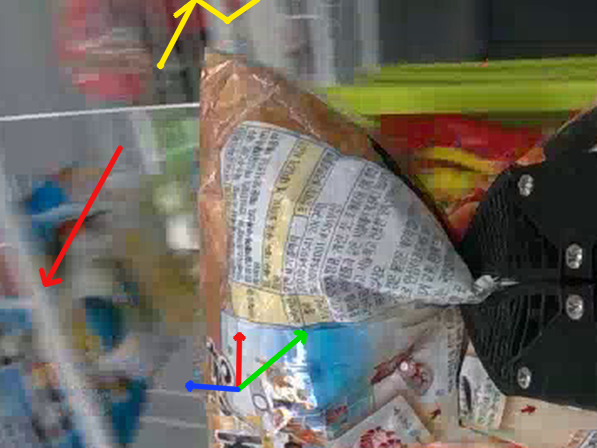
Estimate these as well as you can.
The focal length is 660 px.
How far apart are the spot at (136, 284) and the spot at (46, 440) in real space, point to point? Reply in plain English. It comes to 0.144 meters.
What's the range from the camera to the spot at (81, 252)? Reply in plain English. Estimated at 0.504 meters.
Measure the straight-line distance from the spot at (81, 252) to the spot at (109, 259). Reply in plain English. Straight line: 0.028 meters.
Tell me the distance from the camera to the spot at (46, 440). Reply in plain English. Roughly 0.483 meters.
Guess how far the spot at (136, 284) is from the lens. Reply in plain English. About 0.545 meters from the camera.
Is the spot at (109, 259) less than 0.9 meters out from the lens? yes
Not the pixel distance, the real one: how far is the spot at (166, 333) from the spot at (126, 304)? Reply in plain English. approx 0.057 meters
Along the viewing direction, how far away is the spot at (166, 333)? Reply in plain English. That's 0.576 meters.
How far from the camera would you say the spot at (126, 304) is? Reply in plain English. It's about 0.536 meters away.
